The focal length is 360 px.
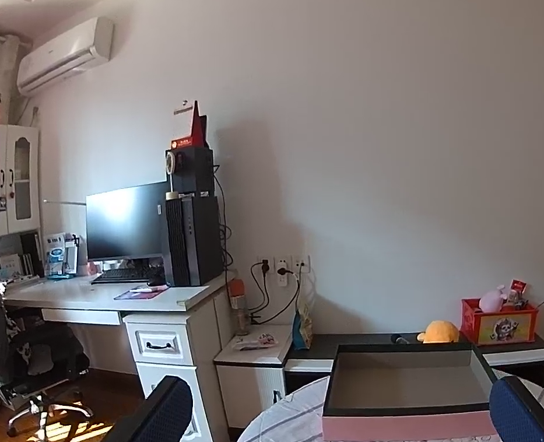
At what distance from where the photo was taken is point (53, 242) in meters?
2.070

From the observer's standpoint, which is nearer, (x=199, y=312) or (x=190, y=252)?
(x=199, y=312)

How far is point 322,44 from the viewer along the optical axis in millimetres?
1645

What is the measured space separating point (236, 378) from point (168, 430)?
4.720 feet

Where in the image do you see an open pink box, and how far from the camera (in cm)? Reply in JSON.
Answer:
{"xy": [405, 420], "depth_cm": 42.1}

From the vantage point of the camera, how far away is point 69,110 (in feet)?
6.746

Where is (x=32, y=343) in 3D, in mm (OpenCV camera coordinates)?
(-1268, 550, 1470)

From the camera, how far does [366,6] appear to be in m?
1.582

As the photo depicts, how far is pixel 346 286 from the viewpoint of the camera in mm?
1657

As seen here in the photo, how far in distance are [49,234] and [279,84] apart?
1767 mm

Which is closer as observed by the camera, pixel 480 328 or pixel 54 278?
pixel 480 328

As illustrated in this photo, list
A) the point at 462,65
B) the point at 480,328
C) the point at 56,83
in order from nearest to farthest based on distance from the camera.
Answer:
the point at 480,328 < the point at 462,65 < the point at 56,83

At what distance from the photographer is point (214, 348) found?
57.18 inches

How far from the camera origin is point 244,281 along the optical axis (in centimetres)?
176.3

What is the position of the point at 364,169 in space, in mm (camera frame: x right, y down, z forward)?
(421, -242, 1618)

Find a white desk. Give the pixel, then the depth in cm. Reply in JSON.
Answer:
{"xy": [108, 294], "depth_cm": 148.6}

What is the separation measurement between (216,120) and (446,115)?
1.131 meters

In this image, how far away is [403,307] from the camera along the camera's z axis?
5.224 ft

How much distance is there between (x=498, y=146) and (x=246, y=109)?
4.078ft
